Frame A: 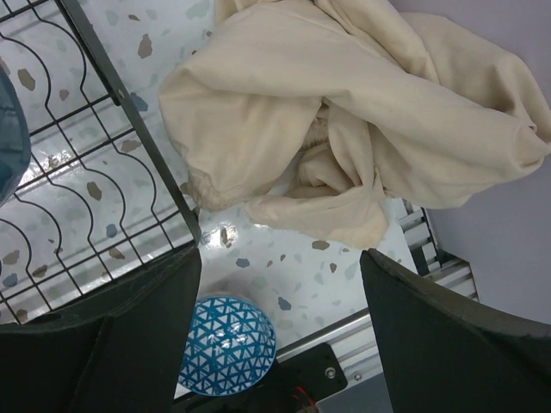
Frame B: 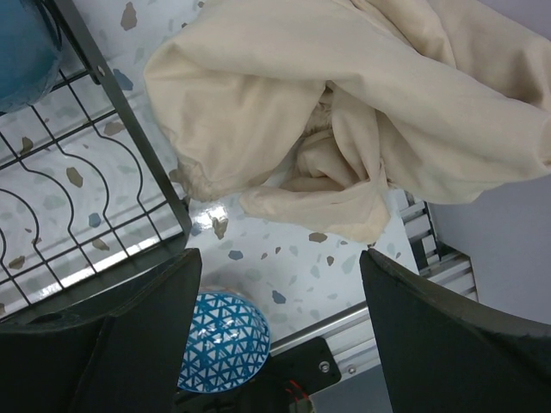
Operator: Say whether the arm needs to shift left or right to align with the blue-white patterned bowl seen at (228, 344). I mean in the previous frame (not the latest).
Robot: Left
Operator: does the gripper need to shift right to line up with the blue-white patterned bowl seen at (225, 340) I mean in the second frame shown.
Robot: No
